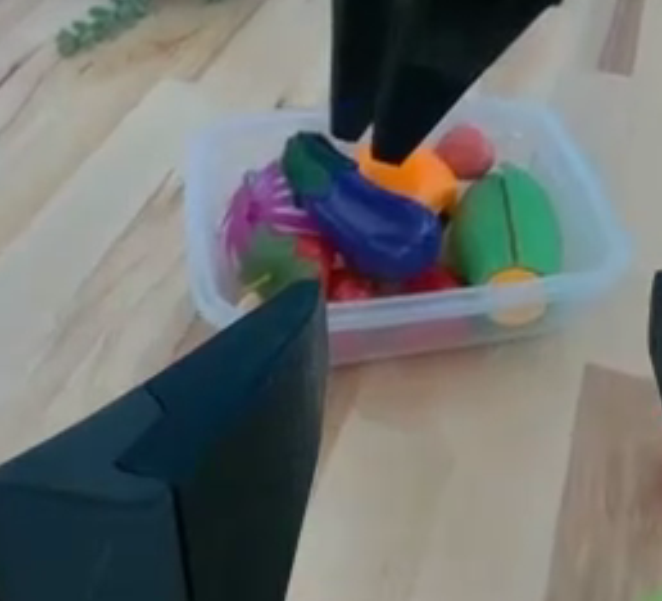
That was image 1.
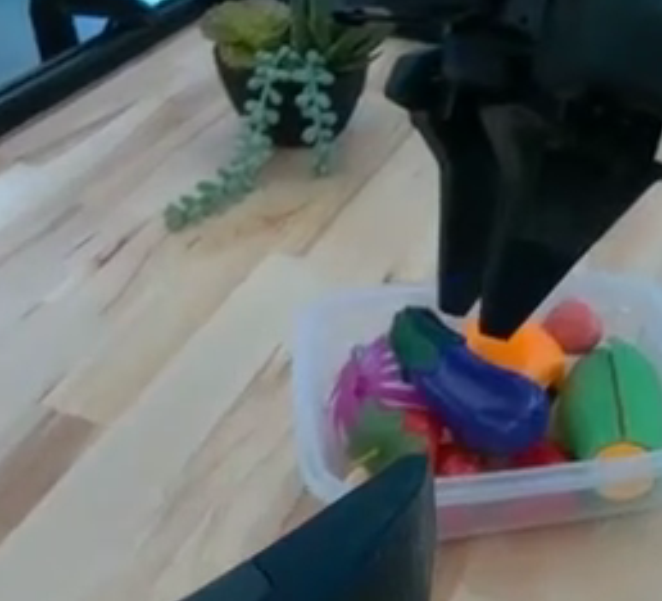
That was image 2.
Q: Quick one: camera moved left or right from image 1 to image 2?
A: left
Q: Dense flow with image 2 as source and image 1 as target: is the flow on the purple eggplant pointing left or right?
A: left
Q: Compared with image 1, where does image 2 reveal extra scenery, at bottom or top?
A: top
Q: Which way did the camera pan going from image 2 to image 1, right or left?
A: right
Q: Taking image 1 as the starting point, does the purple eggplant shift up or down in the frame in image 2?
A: down
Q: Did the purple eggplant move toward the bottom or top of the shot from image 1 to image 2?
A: bottom
